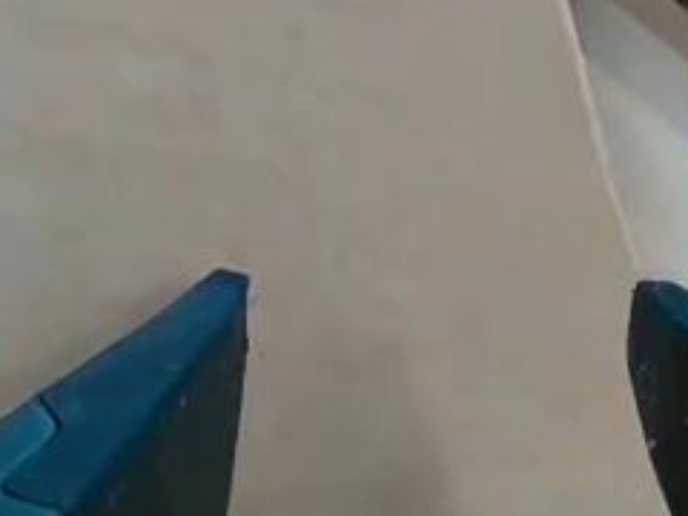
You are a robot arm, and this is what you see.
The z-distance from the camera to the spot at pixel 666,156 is 22.7 cm.
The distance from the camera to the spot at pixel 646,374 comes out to 10.3 cm.
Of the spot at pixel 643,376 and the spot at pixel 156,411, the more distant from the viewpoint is the spot at pixel 643,376.
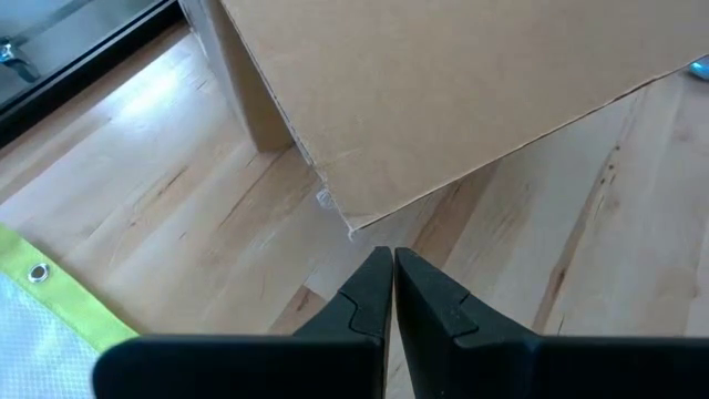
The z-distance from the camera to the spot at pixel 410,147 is 15.6 cm.
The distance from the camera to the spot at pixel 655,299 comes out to 28.6 cm.
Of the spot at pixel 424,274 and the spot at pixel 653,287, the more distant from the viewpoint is the spot at pixel 653,287.
